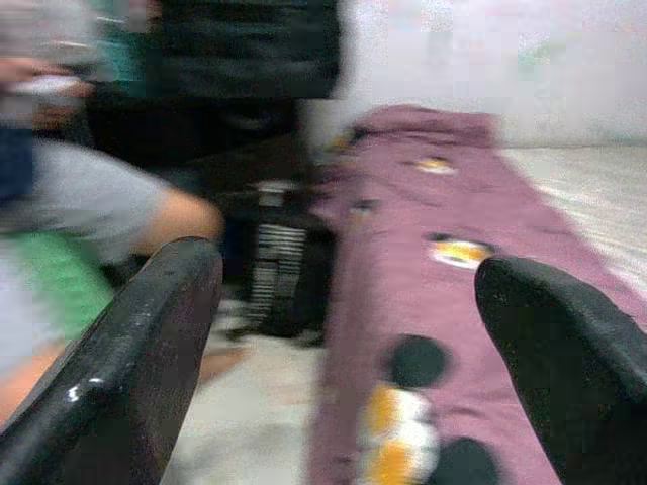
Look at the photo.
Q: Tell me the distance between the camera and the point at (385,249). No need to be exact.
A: approx. 79 cm
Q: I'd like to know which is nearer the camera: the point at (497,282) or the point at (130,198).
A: the point at (497,282)
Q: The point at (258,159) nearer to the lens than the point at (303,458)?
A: no
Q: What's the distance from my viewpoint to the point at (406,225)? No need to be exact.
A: approx. 85 cm
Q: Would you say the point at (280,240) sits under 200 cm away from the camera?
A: yes
